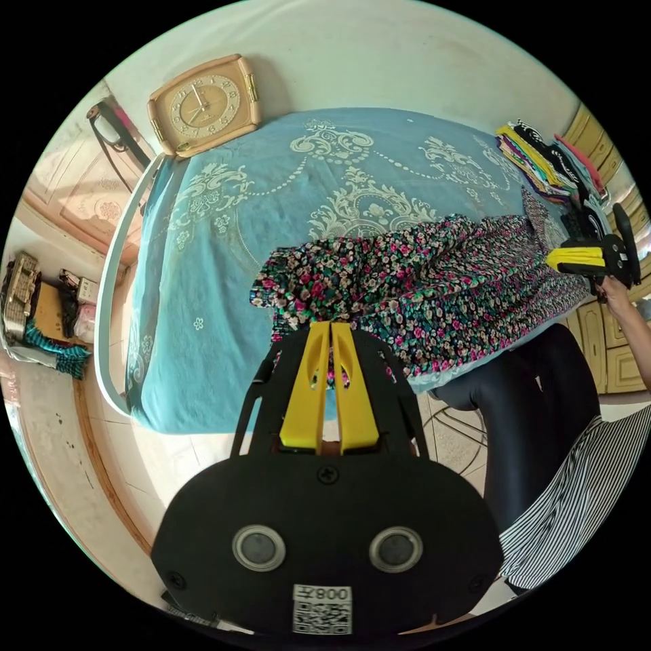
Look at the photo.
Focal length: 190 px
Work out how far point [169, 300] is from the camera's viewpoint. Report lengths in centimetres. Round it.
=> 41
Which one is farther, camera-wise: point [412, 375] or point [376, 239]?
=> point [376, 239]
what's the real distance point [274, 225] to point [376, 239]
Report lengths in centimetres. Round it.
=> 26
